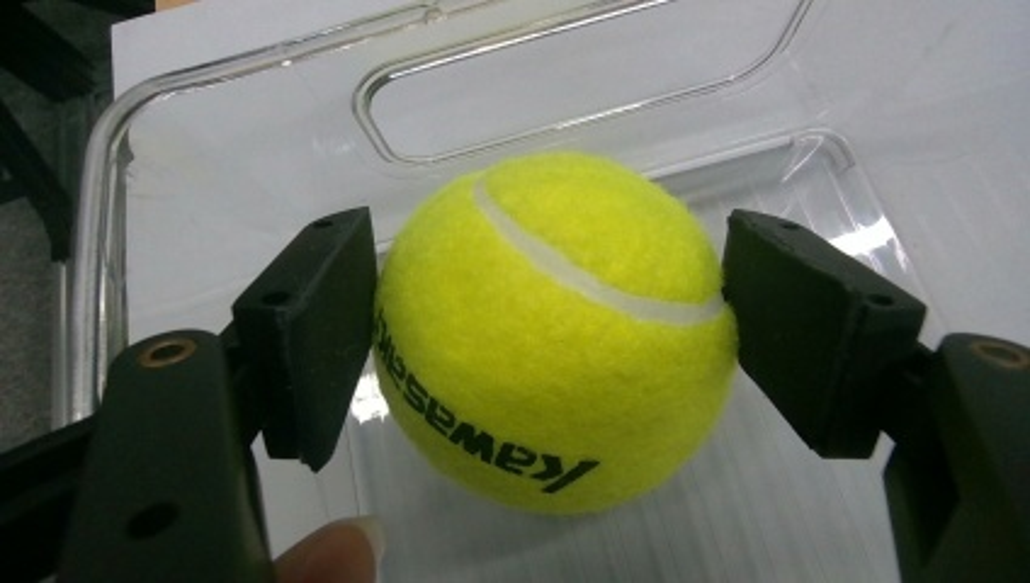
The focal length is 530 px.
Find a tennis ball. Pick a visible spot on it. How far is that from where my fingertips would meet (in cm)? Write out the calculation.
Where the fingertips would meet: pixel (538, 268), depth ≈ 10.8 cm
Tennis ball: pixel (555, 324), depth ≈ 7.5 cm
Forward = object depth - fingertip depth = 7.5 - 10.8 = -3.3 cm
Right of the fingertips ≈ 0.1 cm
Down from the fingertips ≈ 0.9 cm
Total distance = sqrt(forward^2 + right^2 + down^2) = sqrt((-3.3)^2 + 0.1^2 + 0.9^2) = 3.4 cm
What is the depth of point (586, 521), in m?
0.126
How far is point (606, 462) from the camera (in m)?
0.082
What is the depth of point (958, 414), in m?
0.063
